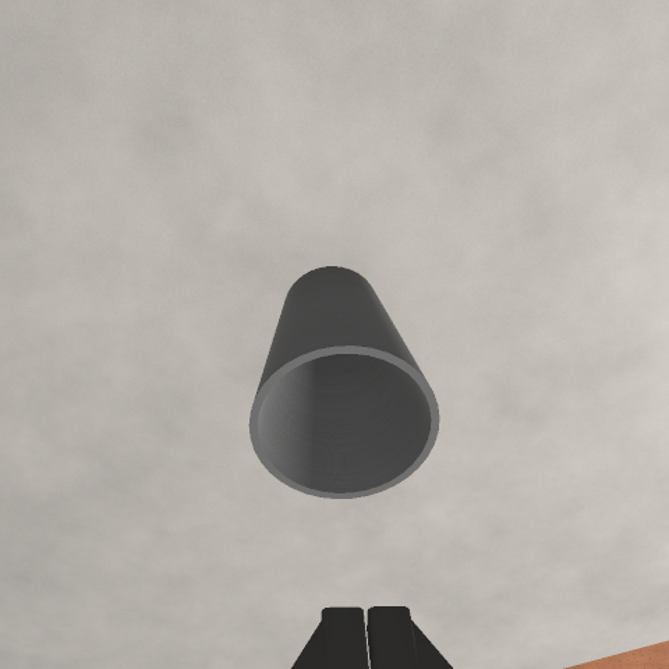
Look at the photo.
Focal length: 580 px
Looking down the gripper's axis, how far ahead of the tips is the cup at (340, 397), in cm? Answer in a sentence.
Counting only the direction the gripper points, the cup at (340, 397) is ahead of the jaw tips by 13.5 cm.
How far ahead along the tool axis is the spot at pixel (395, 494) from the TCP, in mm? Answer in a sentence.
Looking down the gripper's axis, the fingertips are behind the spot at pixel (395, 494) by 178 mm.
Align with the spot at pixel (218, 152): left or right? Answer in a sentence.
To bring the tool in line with the spot at pixel (218, 152), nudge it left.
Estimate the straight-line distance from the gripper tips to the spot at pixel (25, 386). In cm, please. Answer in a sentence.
The spot at pixel (25, 386) is located 24.3 cm from the end effector's fingertips.
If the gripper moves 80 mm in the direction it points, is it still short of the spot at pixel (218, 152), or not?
Yep
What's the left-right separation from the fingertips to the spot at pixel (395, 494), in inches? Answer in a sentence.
Centering the tool tip on the spot at pixel (395, 494) calls for a sideways translation of 1.5 in to the right.
